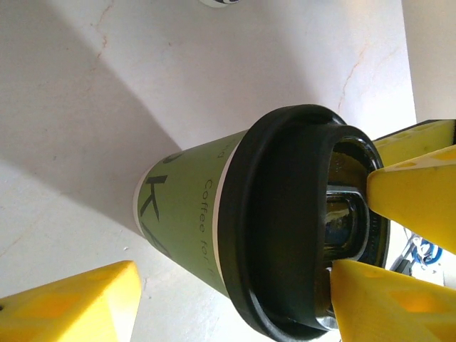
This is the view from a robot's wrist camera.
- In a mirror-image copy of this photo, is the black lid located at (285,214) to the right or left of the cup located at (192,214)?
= left
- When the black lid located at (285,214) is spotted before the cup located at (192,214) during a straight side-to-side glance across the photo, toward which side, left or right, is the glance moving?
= left
